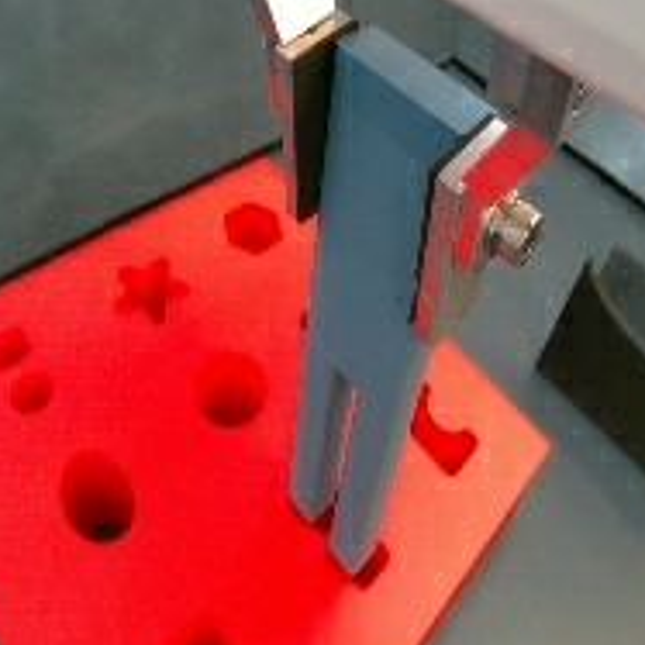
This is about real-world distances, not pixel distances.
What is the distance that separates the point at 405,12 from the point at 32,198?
0.37 meters

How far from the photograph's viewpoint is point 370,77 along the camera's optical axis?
126mm

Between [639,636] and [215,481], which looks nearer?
[215,481]

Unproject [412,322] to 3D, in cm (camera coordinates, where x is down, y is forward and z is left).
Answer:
(0.0, 13.8, -2.3)

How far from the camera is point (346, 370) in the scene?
0.554 ft

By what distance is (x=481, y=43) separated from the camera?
0.60m

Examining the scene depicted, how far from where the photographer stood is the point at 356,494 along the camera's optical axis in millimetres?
189

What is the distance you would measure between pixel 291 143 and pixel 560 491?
263mm

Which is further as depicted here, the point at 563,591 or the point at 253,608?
the point at 563,591

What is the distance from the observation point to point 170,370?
264 millimetres

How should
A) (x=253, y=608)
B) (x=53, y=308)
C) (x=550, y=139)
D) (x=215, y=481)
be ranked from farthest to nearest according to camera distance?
(x=53, y=308)
(x=215, y=481)
(x=253, y=608)
(x=550, y=139)

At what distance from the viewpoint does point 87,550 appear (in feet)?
0.69

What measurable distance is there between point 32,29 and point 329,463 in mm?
294

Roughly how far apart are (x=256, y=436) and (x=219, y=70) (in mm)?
264

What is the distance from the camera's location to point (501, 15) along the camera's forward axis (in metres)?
0.07

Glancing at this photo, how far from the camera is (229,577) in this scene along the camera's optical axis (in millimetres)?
213

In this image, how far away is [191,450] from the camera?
24.2 cm

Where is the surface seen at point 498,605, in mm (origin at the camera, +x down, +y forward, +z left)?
(112, 275, -93)

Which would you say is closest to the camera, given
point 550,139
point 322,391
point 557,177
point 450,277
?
point 550,139

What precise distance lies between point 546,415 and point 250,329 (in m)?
0.20

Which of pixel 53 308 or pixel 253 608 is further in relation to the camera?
pixel 53 308

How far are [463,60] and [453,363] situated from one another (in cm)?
41.1

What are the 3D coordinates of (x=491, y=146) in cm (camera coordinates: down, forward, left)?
(-2.5, 10.2, -3.2)
